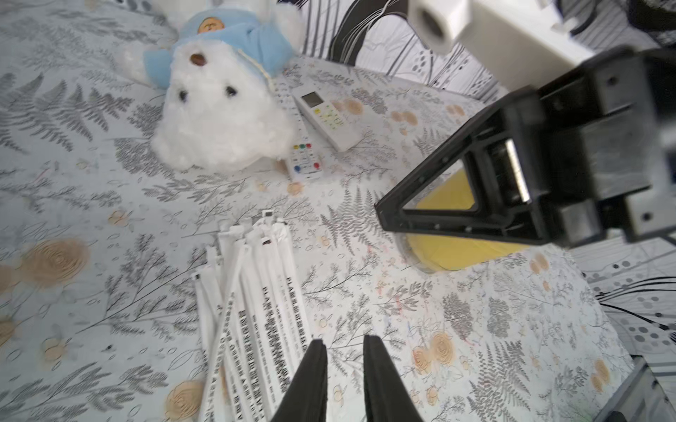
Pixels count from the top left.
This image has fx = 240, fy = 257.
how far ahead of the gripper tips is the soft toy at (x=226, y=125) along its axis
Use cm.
about 18.7 cm
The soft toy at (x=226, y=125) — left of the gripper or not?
yes
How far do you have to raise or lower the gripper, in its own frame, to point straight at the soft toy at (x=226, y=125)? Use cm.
5.3 cm up
